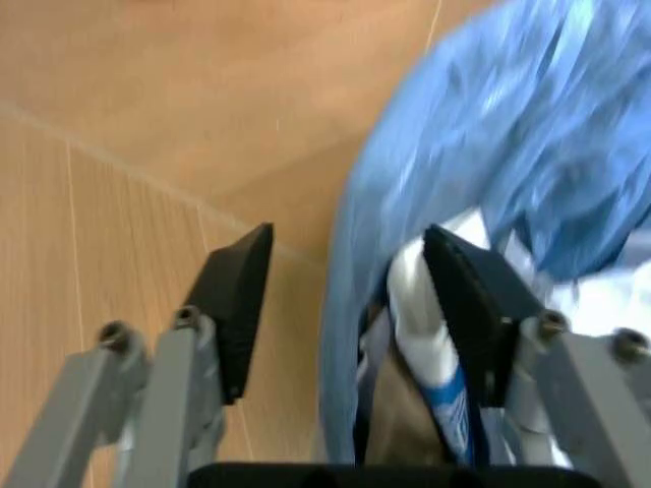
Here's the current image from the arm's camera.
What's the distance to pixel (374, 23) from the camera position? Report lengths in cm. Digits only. 48
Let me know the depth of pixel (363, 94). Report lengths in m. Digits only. 0.44
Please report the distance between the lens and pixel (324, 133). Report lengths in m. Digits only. 0.42
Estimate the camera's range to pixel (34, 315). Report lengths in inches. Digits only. 14
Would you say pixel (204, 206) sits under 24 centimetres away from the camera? no
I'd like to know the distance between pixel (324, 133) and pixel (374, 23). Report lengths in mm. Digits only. 167
